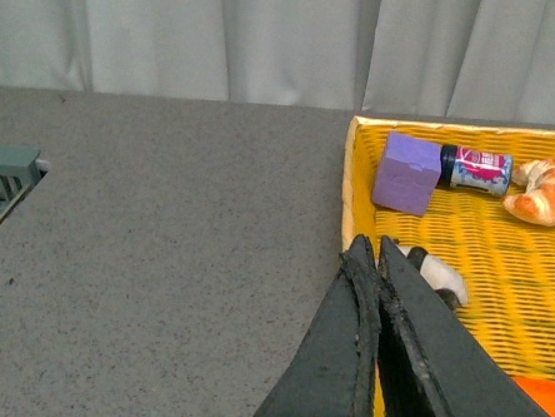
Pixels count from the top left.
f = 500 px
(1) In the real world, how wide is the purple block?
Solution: 6.1 centimeters
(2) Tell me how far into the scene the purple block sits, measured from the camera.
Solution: 50.6 centimeters
